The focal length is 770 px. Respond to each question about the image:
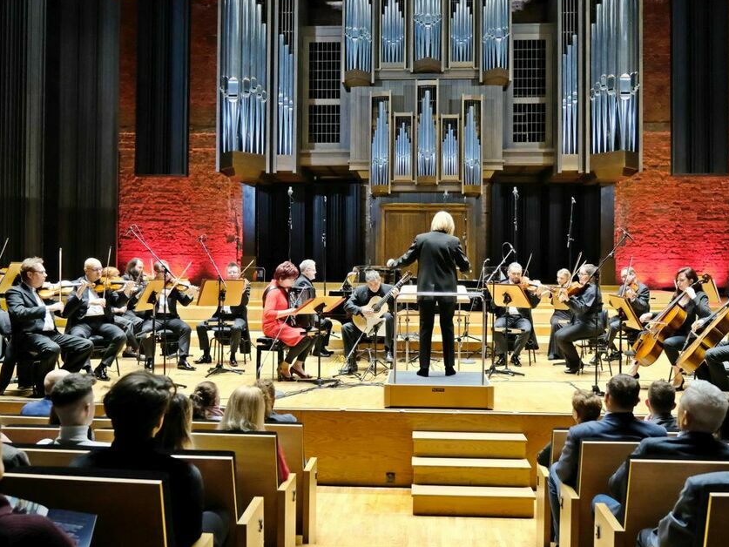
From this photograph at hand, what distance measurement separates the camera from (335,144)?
10.9 meters

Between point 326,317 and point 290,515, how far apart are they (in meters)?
3.70

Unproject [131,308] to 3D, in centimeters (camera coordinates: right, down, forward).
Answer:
(-212, 32, 708)

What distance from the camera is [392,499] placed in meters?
4.71

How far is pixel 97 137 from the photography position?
10720mm

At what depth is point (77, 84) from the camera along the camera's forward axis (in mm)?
10696

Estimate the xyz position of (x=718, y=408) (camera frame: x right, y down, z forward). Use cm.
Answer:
(112, 43, 242)

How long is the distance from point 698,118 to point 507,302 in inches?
244

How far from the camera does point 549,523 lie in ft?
11.9

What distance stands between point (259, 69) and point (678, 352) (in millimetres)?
6995

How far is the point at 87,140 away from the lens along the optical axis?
35.1ft

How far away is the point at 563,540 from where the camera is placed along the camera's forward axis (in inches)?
123

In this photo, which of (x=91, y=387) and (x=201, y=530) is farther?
(x=91, y=387)

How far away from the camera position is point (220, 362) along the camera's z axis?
6927 mm

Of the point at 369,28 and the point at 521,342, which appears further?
the point at 369,28

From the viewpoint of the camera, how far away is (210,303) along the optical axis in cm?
636

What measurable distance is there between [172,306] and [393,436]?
10.2ft

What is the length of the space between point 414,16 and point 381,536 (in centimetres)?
808

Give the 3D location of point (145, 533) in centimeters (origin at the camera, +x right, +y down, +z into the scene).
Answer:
(-52, 62, 185)

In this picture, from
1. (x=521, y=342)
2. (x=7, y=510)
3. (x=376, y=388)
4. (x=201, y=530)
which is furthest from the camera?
(x=521, y=342)

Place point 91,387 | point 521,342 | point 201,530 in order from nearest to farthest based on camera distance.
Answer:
point 201,530, point 91,387, point 521,342

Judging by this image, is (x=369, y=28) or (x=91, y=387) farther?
(x=369, y=28)

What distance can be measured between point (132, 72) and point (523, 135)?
6.01m
